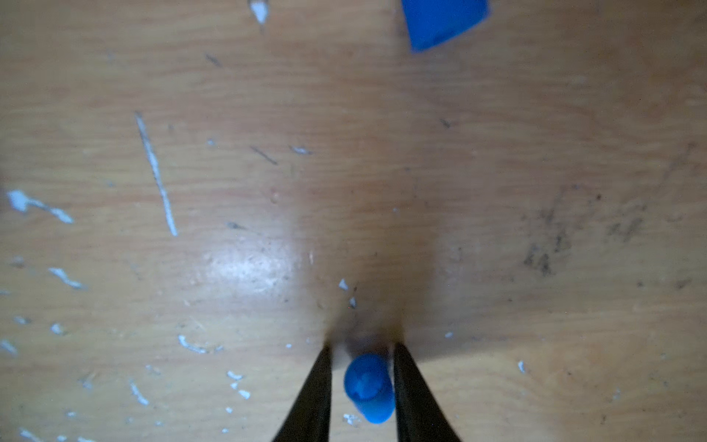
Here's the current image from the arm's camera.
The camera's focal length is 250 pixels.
The photo places pixel (386, 292) at a depth of 8.1 cm.
Measured in 3D, the distance from the small blue stopper @ (369, 386) to pixel (432, 51) is 9.0 cm.
The camera sees the small blue stopper @ (369, 386) at a depth of 7.9 cm.
Pixel (173, 213) and pixel (124, 236) sit about 1.8 cm from each other.
From the viewpoint of this photo, pixel (124, 236) is 7.3 cm away.
A string stretched from pixel (493, 388) to pixel (386, 292) would measure 6.4 cm.
